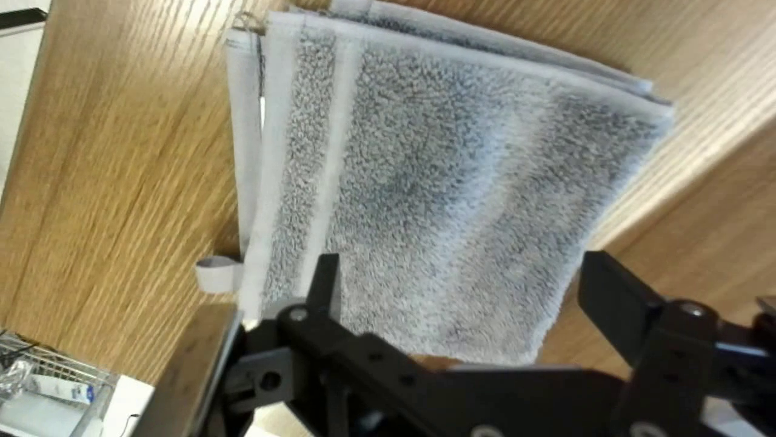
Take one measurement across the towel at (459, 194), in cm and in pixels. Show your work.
Actual size ≈ 16.3 cm
Edges: (260, 146), (593, 227)
Size in the image = √((593 - 260)² + (227 - 146)²) = 343 px
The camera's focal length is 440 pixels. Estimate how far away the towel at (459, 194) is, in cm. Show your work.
Depth = focal length × actual size / size in the image = 440 × 16.3 / 343 = 20.9 cm
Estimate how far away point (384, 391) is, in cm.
8.2
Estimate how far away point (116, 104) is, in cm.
20.4
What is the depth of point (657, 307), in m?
0.119
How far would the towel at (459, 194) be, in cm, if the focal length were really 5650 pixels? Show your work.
Depth = focal length × actual size / size in the image = 5650 × 16.3 / 343 = 268.5 cm
